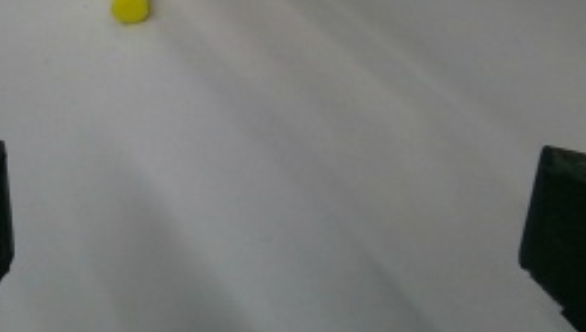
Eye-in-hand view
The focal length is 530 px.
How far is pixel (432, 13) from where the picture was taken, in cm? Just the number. 17.8
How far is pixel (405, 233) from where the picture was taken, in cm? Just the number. 14.0
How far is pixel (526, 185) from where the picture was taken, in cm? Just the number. 14.7
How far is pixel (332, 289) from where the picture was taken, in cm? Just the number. 13.2
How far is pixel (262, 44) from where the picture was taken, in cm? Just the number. 17.2
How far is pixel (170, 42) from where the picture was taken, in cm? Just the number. 17.3
